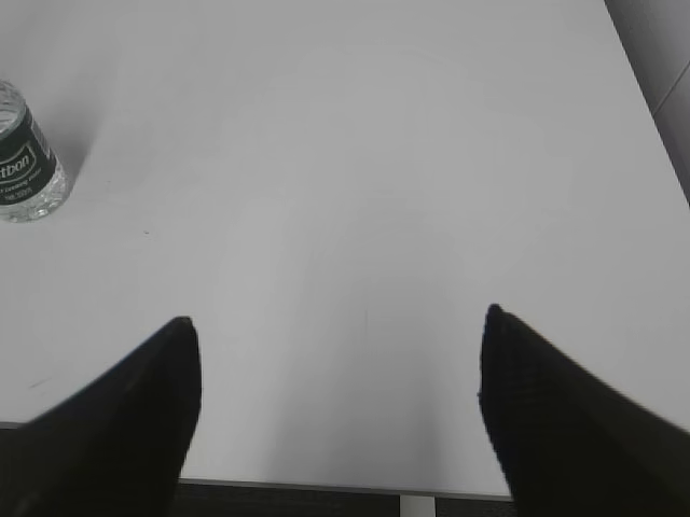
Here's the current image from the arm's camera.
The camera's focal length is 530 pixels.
The bottle, relative to the gripper: left side or right side? Use a full sentence.
Relative to my fingers, the bottle is on my left.

How far past the fingertips, in the pointing direction, is the bottle? Use a full sentence.
Ignoring sideways offset, the bottle is ahead of the fingertips along the gripper's pointing direction by 25.1 centimetres.

